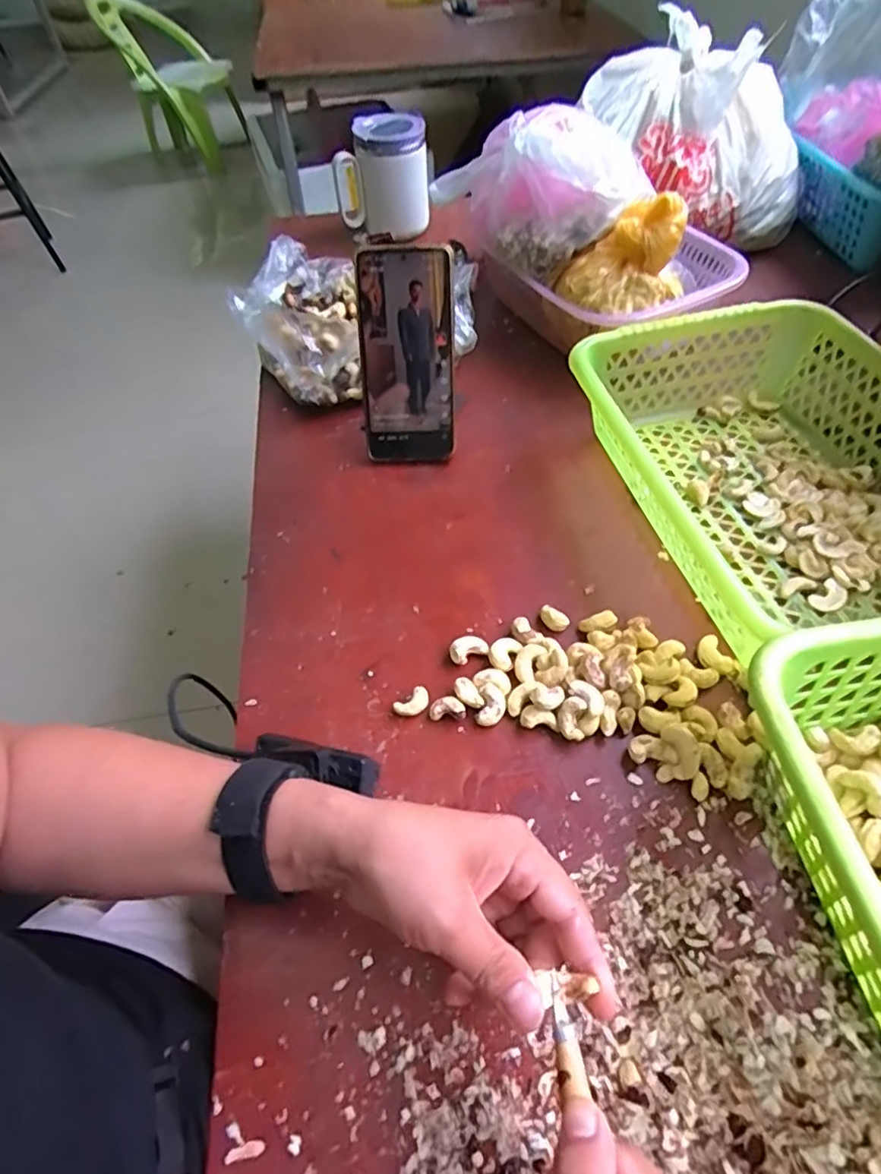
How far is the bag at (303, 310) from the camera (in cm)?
59.5
